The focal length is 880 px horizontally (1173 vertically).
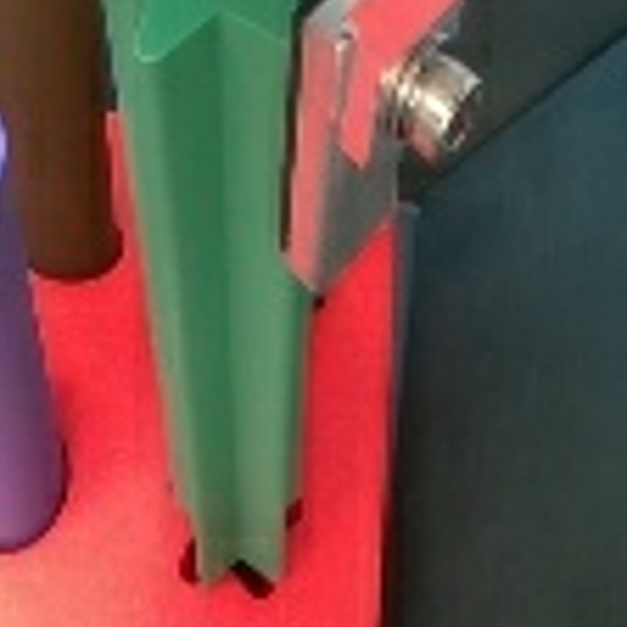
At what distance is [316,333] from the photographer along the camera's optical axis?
282 millimetres

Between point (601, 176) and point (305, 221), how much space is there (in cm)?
19.0

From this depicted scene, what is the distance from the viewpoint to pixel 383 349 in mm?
281

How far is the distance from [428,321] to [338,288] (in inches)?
2.35

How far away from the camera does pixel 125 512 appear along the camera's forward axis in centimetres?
24.5

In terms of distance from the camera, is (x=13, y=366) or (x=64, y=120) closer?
(x=13, y=366)

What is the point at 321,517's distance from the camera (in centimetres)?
25.2

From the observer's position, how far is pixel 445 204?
364 mm

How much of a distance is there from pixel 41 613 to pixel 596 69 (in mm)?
240

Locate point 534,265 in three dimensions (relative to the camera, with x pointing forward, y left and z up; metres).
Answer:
(0.310, -0.075, 0.012)

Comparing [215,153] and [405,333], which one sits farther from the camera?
[405,333]

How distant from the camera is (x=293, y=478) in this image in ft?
0.677

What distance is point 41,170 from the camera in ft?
0.812

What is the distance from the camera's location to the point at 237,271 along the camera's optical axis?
0.167 m

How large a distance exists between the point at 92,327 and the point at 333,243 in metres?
0.144

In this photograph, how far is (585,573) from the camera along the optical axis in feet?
0.799

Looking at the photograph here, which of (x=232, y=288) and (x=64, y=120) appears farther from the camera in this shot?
(x=64, y=120)

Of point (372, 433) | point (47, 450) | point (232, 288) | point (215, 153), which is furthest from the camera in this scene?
point (372, 433)

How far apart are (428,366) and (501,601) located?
8.4 cm

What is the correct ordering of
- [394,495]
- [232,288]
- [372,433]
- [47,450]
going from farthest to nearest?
[394,495] > [372,433] > [47,450] > [232,288]

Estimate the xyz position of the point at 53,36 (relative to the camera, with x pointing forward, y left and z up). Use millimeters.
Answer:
(221, 68, 54)

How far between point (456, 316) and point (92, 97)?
15.1 centimetres

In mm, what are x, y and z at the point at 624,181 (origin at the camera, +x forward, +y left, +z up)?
(297, -100, 32)
